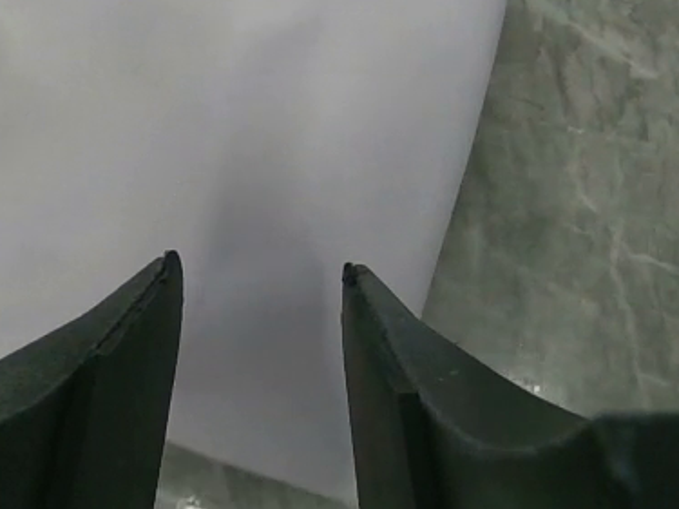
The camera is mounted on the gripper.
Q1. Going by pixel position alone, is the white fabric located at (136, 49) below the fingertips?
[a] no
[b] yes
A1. a

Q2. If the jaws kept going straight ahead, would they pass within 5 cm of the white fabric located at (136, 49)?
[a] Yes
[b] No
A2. a

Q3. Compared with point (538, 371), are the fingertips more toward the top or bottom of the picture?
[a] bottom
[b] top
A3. b

